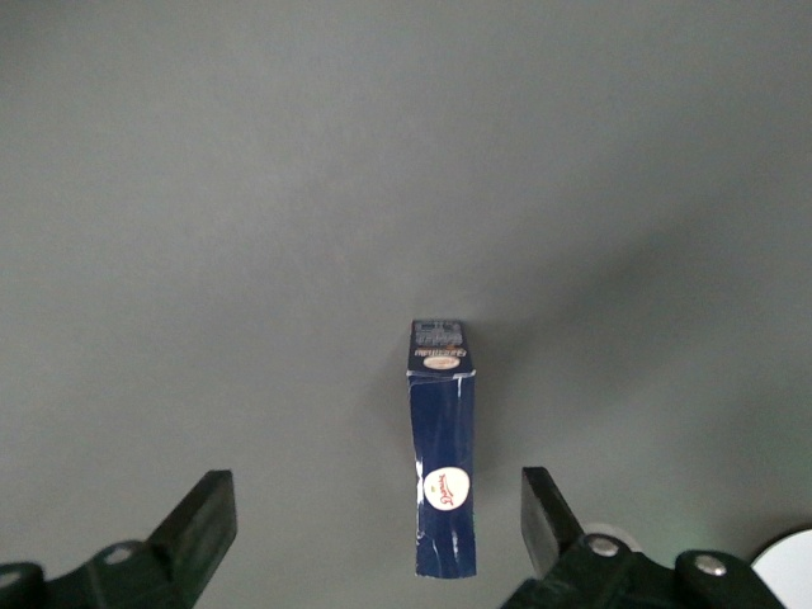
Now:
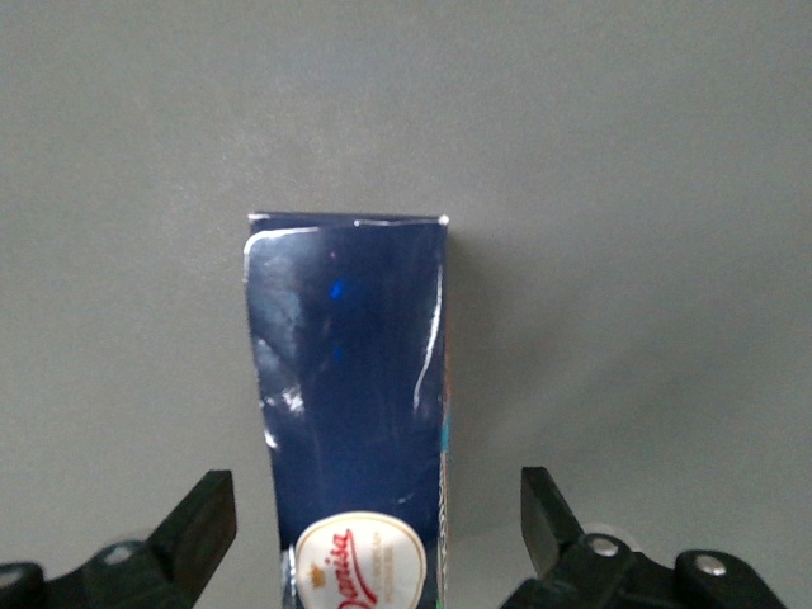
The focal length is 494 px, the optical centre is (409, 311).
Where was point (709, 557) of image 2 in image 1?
on the gripper
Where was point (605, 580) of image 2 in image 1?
on the gripper
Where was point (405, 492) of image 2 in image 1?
[464, 456]
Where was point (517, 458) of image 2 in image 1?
[510, 438]
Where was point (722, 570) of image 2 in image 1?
on the gripper
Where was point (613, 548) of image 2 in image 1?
on the gripper
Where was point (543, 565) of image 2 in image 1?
on the gripper
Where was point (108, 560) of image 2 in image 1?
on the gripper
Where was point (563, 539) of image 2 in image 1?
on the gripper
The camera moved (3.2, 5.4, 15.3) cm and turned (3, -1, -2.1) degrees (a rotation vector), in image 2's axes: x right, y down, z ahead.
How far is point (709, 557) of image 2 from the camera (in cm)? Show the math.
In image 1: it moves with the camera, so can't triangulate
Depth ≈ 9.5 cm
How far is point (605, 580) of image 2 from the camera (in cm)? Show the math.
In image 1: it moves with the camera, so can't triangulate
Depth ≈ 9.2 cm
